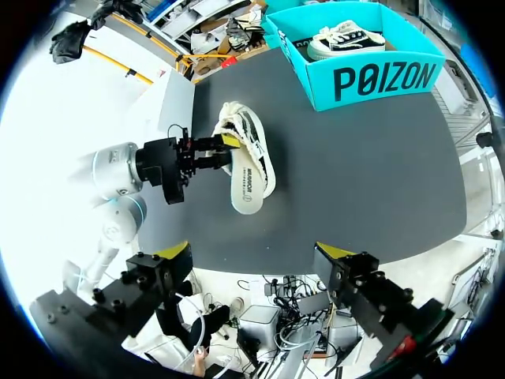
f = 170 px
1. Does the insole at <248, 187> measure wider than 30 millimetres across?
yes
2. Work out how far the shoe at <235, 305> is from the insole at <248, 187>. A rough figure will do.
The distance is about 1328 millimetres.
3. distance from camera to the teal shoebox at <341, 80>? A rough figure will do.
235 millimetres.
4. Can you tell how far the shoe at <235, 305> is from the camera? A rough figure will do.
I'd estimate 1155 millimetres.
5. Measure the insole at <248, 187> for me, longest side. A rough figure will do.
It comes to about 121 millimetres.
